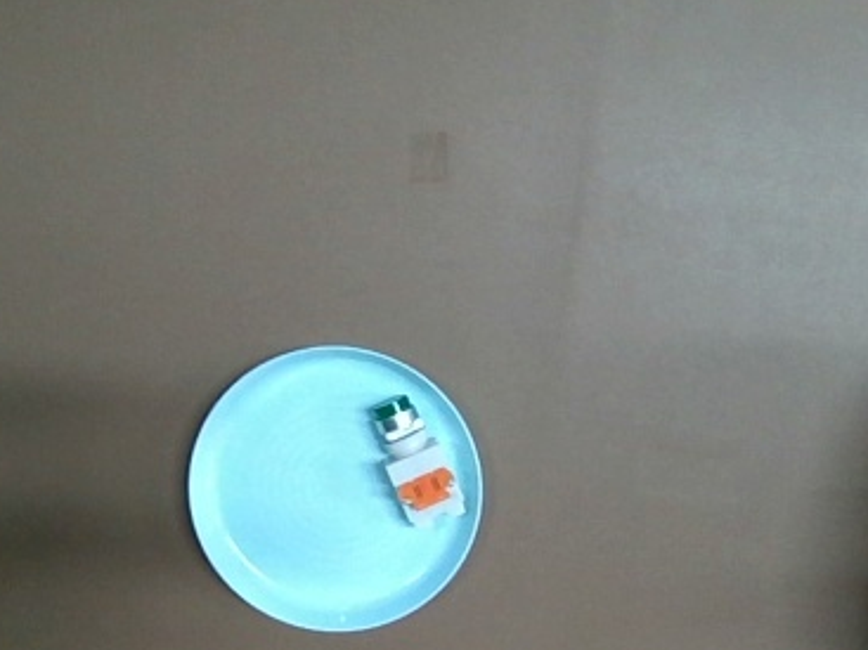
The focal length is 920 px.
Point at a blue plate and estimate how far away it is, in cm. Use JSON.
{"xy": [287, 540], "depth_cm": 59.2}
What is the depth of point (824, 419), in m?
0.58
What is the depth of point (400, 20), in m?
0.54
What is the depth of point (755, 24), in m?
0.54
